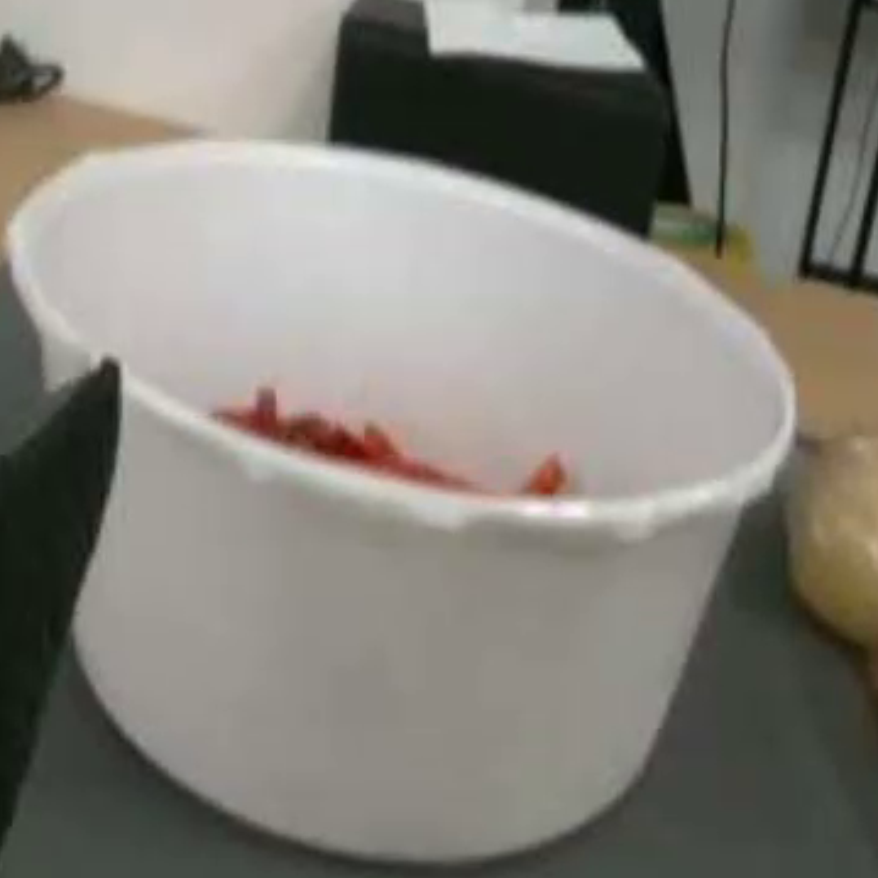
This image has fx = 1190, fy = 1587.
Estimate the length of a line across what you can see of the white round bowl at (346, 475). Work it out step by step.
Real size: about 21.7 cm
Edges: (219, 805), (462, 175)
Size in pixels = sqrt((462 - 219)^2 + (805 - 175)^2) = 675 px
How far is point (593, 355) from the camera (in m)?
0.434
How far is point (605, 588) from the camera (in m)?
0.291
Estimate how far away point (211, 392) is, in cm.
45.0
